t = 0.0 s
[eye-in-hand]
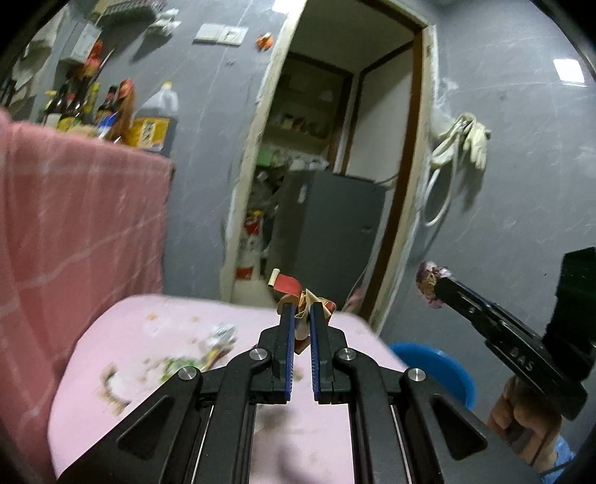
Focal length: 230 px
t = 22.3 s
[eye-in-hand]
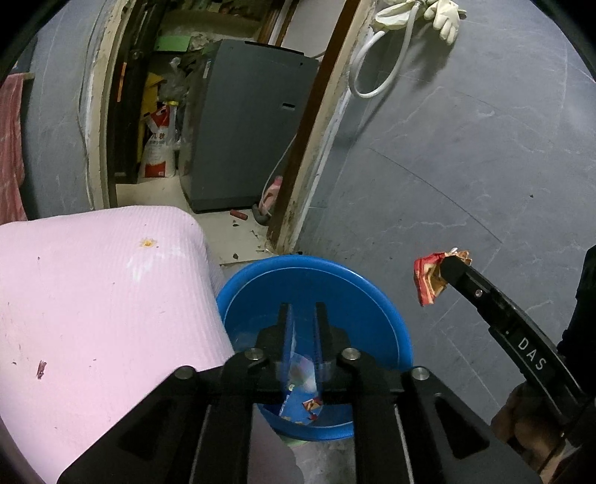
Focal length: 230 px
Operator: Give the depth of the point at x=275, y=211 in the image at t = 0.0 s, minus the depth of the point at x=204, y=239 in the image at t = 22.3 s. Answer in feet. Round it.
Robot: 5 feet
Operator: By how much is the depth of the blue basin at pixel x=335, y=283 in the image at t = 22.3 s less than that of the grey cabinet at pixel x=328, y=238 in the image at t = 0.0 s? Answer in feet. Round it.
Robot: 3 feet
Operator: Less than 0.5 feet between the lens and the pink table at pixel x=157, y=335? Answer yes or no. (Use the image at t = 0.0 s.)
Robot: no
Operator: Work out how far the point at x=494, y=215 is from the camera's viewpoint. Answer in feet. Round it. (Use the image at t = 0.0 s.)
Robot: about 2 feet
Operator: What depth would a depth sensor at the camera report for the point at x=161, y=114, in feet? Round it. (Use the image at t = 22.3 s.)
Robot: about 3 feet
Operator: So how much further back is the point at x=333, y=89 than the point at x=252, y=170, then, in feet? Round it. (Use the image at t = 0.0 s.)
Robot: about 4 feet
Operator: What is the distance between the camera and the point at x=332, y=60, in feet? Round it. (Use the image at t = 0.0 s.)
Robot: about 5 feet
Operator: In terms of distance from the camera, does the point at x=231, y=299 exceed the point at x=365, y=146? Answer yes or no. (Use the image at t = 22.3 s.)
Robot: no
